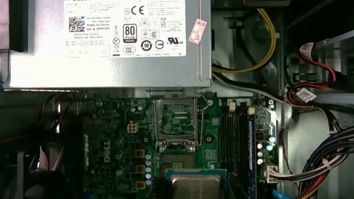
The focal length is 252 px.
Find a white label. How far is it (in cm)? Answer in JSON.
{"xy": [106, 29], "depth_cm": 15.9}
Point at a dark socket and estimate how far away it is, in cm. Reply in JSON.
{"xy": [176, 120], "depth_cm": 29.7}
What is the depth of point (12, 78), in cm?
15.8
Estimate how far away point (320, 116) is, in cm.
30.6
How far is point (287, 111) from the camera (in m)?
0.30
